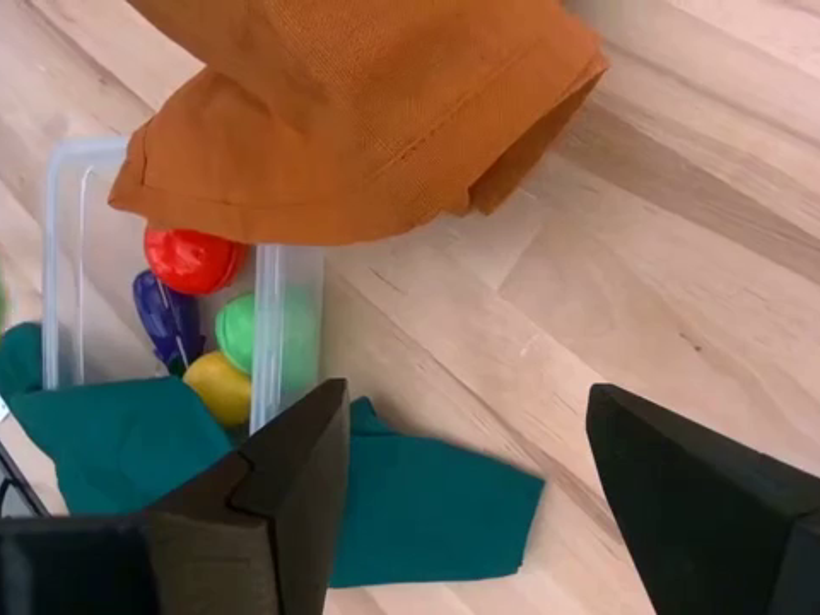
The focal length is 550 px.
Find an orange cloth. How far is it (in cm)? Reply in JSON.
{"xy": [371, 111], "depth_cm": 10.4}
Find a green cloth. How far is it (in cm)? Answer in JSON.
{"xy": [439, 511], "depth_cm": 28.2}
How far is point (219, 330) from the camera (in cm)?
28.7
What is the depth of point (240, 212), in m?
0.23
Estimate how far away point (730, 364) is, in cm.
22.6
